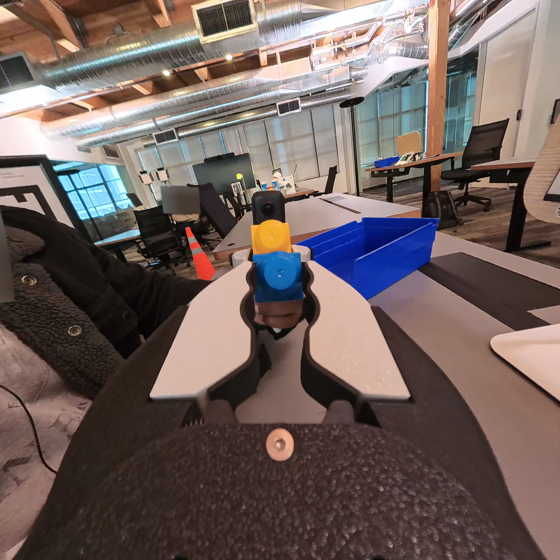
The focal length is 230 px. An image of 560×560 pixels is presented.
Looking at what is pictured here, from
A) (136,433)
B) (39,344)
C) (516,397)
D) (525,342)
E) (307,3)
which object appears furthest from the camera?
(307,3)

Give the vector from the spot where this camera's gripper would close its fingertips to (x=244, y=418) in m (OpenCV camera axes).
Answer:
(-0.043, 0.177, 0.142)

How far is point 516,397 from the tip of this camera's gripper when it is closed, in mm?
295

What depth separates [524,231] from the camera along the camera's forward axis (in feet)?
7.596

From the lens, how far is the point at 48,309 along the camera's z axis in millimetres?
276

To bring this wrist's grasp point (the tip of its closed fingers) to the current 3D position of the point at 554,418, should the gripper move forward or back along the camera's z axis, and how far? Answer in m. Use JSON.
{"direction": "forward", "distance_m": 0.076}

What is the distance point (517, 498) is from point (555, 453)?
0.058m

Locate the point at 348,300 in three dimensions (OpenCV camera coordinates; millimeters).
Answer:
(28, 8, 97)

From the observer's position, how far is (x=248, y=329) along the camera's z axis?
83 mm

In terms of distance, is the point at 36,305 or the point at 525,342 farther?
the point at 525,342

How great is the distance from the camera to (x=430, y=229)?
1.690 ft

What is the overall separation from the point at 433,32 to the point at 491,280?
487.2 centimetres

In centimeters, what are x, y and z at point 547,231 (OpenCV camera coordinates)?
(253.3, -46.3, 222.7)

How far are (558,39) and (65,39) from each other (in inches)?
256.99

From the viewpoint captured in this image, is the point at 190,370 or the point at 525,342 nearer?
the point at 190,370

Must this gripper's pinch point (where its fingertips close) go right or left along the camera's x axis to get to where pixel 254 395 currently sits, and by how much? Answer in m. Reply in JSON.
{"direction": "left", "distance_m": 0.035}

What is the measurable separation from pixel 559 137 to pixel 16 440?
25.28 inches

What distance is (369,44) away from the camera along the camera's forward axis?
15.040 ft

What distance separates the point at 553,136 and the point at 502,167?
1929 mm

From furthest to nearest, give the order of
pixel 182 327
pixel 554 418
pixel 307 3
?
pixel 307 3 > pixel 554 418 > pixel 182 327

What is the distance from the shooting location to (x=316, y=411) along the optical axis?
0.275 m

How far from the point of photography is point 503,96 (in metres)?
3.917

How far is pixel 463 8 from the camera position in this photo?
3.055m

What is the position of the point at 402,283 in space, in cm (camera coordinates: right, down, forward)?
(26.2, 0.8, 50.2)

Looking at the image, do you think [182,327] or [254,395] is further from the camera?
[254,395]

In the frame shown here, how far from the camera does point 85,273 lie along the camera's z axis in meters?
0.337

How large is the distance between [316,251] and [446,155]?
10.636 ft
